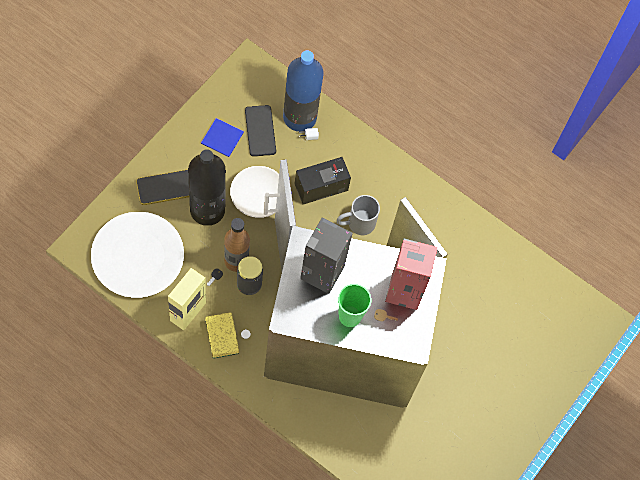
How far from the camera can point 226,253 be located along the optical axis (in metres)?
3.276

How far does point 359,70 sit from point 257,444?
1.260 metres

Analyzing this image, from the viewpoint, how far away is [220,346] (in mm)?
3248

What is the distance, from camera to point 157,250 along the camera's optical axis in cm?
335.6

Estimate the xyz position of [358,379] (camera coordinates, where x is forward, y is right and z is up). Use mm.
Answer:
(3118, 88, -319)

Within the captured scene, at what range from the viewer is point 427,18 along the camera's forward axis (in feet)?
14.617

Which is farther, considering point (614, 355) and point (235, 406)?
point (235, 406)

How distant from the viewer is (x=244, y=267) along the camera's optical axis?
3235 millimetres

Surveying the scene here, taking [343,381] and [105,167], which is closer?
[343,381]

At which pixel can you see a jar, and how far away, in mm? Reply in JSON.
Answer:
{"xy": [249, 275], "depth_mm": 3228}

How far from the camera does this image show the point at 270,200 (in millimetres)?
3428

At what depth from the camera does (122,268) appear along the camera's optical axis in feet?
10.931

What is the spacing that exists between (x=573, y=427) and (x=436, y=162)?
3.013ft

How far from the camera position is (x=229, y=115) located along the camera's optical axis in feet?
11.532

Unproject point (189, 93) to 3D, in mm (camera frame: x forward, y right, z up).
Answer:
(4290, -410, 460)

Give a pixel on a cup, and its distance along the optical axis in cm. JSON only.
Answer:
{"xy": [353, 304], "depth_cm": 295.4}

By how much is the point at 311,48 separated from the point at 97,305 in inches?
42.85

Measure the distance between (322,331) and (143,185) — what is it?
2.398ft

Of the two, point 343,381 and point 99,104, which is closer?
point 343,381
